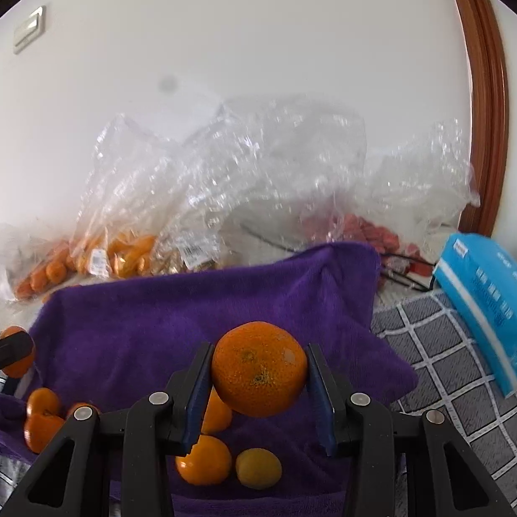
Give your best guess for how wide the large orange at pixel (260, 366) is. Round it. 0.04 m.
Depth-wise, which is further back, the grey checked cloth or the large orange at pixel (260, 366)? The grey checked cloth.
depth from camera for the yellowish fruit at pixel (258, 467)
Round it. 0.12 m.
